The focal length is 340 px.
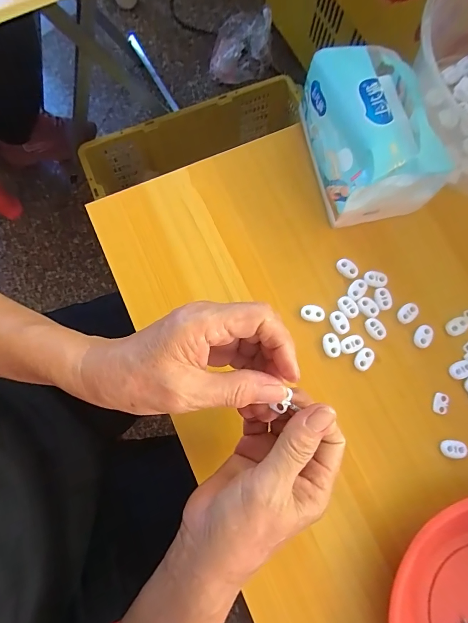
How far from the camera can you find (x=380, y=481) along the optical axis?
0.296 m

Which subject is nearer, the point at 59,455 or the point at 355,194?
the point at 355,194

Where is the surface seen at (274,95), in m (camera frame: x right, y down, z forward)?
(0.087, -0.471, 0.742)

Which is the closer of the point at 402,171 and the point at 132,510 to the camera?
the point at 402,171

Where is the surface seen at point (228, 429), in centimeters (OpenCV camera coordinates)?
(-0.4, 9.6, 27.7)

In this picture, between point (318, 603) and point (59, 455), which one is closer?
point (318, 603)

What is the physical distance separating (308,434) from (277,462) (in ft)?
0.083

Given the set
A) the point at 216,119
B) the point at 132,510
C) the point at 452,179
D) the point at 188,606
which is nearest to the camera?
the point at 188,606

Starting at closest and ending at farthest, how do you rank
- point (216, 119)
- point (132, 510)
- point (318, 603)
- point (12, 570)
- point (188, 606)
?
point (188, 606) < point (12, 570) < point (318, 603) < point (132, 510) < point (216, 119)

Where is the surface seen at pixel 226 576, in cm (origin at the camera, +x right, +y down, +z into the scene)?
(-0.4, 15.3, 19.6)

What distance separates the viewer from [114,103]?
97.1 cm

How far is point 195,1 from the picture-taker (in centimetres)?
107.5

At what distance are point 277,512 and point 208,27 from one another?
49.73 inches

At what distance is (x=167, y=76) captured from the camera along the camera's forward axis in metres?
1.025

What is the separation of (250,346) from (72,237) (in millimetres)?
824

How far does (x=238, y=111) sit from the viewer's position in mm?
730

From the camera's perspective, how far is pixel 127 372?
203 millimetres

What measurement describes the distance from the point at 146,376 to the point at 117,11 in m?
1.289

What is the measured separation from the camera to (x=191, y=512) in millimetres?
231

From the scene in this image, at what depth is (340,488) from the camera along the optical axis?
0.298m

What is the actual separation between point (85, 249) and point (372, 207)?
787 millimetres

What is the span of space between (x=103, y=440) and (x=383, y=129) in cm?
42.6

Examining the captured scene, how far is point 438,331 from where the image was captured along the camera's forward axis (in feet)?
1.081
